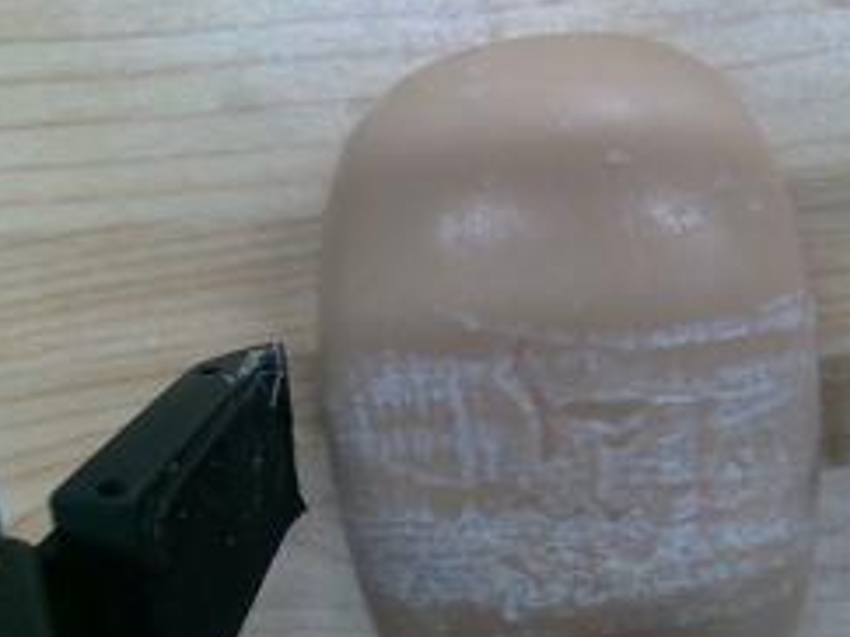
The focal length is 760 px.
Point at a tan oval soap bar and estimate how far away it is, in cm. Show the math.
Position in the image: (571, 369)
Edge pixels: (327, 400), (813, 400)
Size in pixels = 813 - 327 = 486 px
Physical size ≈ 5.3 cm
Depth = focal length * physical size / size in pixels = 760 * 5.3 / 486 = 8.3 cm
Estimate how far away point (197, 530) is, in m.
0.070
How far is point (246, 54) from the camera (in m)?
0.098
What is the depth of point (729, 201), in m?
0.077
